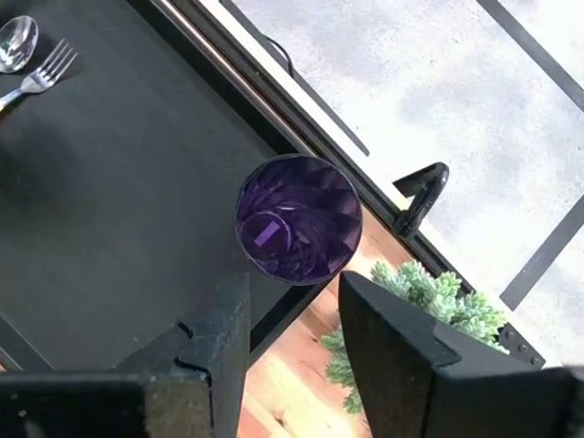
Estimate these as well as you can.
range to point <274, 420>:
40.6 cm
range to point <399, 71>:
146.1 cm
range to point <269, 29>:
137.6 cm
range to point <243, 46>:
43.9 cm
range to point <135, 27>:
42.7 cm
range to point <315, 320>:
42.9 cm
